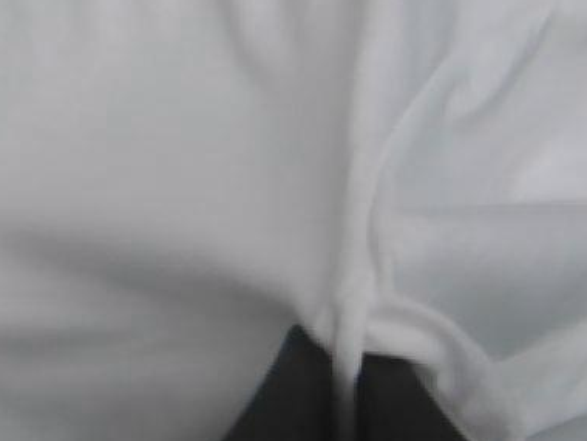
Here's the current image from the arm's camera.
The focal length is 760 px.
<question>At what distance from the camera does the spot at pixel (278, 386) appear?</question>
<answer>9.9cm.</answer>
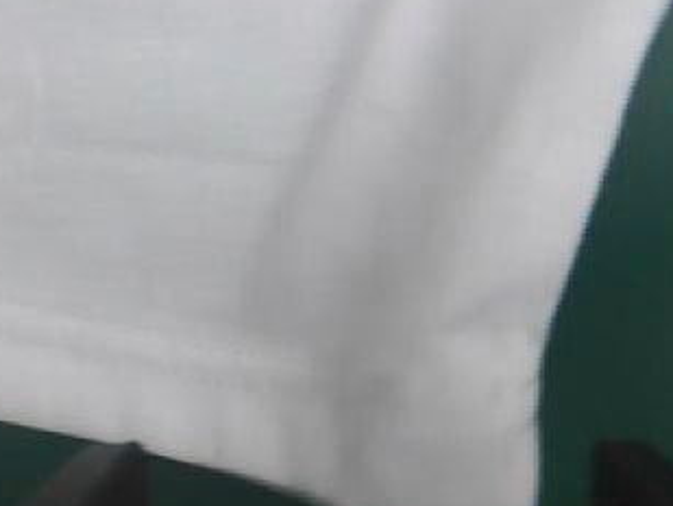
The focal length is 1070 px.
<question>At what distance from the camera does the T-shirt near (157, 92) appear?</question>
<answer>18.4cm.</answer>
